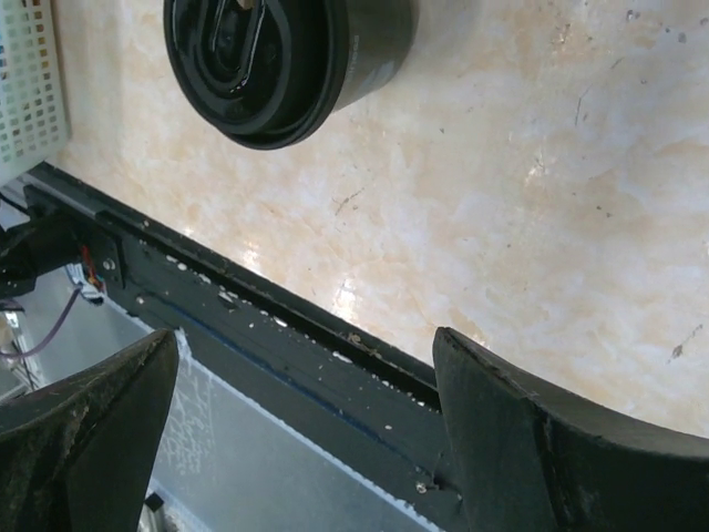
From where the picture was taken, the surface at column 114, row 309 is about 579 mm away.
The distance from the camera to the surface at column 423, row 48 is 248 mm.
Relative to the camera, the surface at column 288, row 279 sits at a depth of 380 mm.
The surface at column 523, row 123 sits 238 mm from the camera.
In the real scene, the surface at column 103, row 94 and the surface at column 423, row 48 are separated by 316 mm, point to point.
